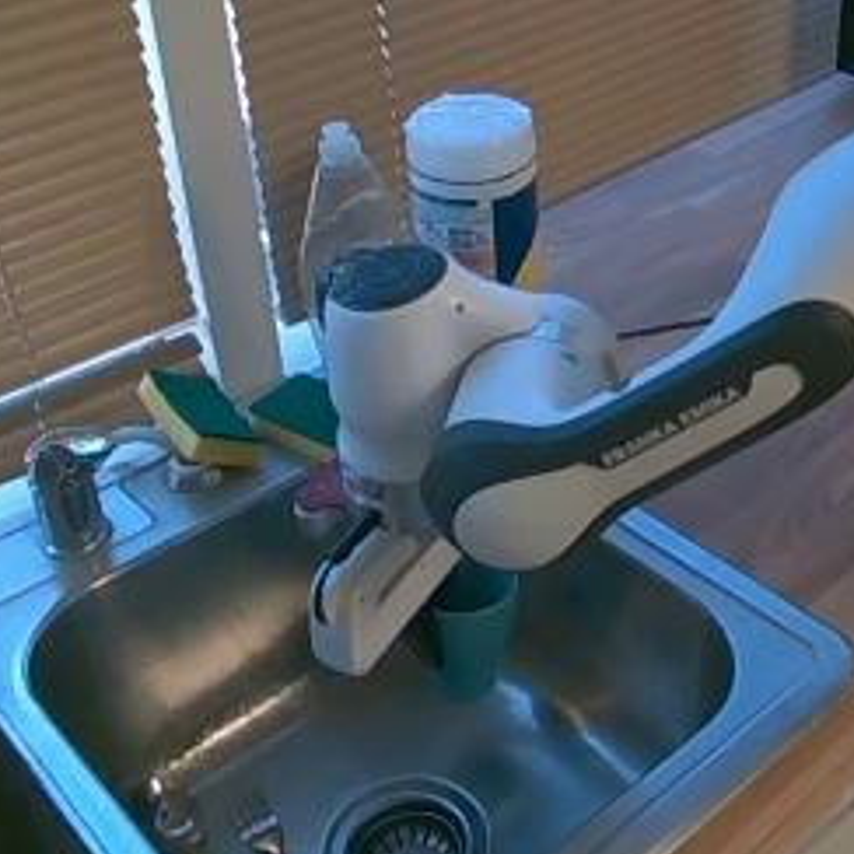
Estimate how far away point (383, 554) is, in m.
0.885
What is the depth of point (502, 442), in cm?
75.1
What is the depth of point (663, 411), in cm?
72.9
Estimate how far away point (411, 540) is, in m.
0.908
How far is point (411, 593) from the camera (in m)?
0.930
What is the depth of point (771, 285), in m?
0.725
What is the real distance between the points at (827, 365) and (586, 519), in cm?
15.6
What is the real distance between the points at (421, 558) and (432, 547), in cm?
1.2
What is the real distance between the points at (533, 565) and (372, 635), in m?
0.175
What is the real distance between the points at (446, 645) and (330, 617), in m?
0.166
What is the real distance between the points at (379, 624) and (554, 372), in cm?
22.6
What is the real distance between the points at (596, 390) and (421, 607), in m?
0.251
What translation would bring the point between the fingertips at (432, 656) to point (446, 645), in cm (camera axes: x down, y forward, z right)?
-1.0, -1.0, 1.1
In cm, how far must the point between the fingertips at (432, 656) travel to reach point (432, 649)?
3.3
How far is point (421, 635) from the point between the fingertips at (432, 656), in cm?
4.6
